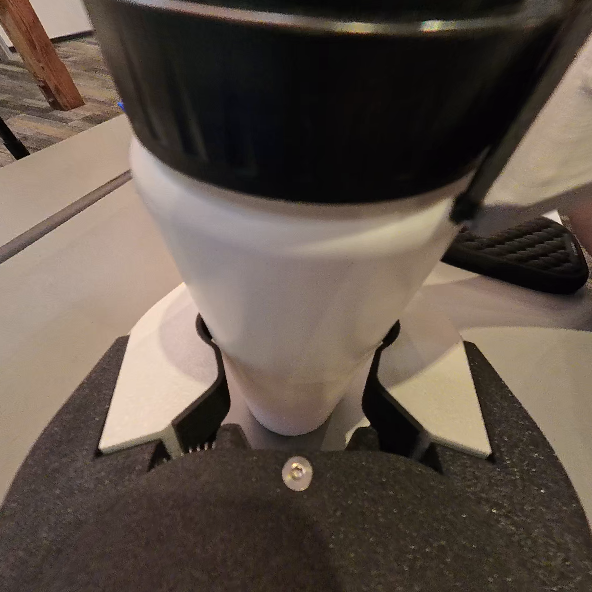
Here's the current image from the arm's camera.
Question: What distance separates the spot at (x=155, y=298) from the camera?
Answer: Close to 24.9 centimetres.

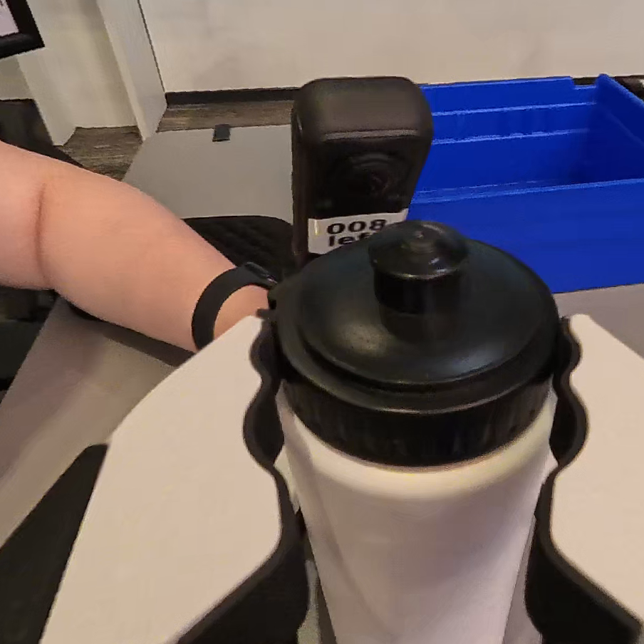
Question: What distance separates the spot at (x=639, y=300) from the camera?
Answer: Close to 42.3 centimetres.

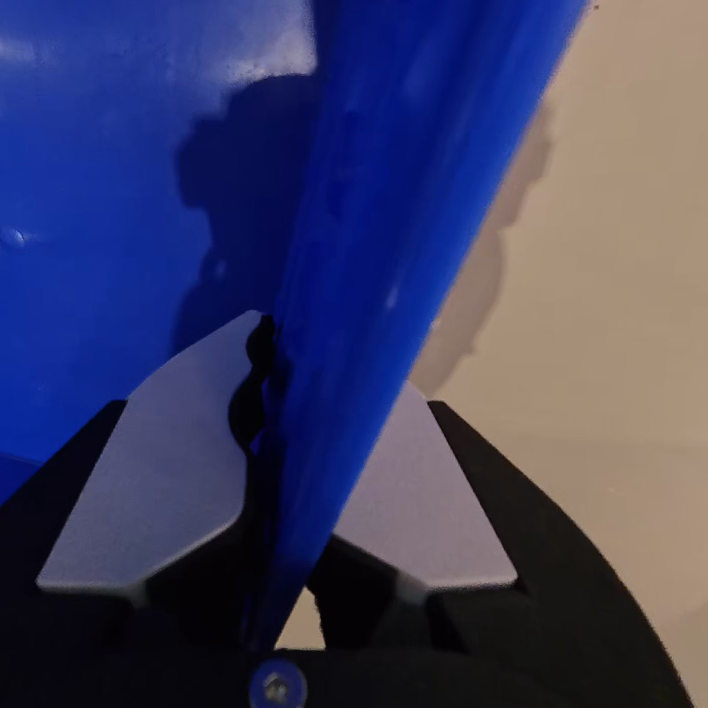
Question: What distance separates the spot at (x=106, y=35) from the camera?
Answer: Close to 11.2 centimetres.

